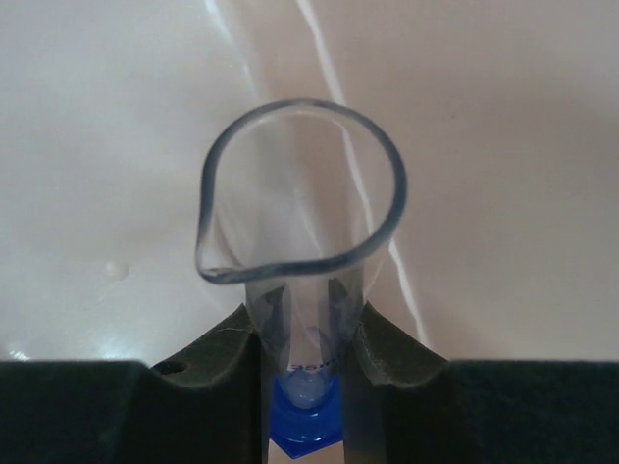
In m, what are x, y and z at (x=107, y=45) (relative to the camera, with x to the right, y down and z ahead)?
(-0.065, -0.060, 0.136)

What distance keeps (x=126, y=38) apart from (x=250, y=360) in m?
0.114

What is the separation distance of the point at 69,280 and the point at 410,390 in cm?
14.1

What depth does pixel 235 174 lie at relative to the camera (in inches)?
6.46

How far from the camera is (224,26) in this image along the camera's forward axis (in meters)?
0.148

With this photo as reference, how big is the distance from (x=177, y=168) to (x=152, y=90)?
0.028 metres

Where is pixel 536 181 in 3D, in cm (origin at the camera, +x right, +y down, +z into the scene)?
(10.2, -2.2, 19.1)

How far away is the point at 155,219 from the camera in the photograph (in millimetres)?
158

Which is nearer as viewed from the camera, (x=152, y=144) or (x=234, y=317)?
(x=234, y=317)

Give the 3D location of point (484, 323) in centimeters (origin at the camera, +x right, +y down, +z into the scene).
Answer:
(7.8, 4.1, 18.9)

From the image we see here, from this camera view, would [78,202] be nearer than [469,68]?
Yes

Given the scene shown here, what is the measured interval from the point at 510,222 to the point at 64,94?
7.05 inches

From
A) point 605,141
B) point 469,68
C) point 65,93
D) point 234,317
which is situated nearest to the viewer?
point 234,317

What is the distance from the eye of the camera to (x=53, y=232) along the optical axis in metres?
0.142

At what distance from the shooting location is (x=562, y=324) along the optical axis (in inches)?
8.00

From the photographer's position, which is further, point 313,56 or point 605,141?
point 605,141

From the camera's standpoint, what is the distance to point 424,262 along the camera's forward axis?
0.598ft

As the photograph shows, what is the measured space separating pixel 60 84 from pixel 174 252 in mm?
68

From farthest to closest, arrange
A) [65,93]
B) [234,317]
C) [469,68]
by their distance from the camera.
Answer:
[469,68]
[65,93]
[234,317]

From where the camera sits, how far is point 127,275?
158 mm

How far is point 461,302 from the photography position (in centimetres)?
18.6

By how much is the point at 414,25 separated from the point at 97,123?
4.82 inches

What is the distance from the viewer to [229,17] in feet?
0.479
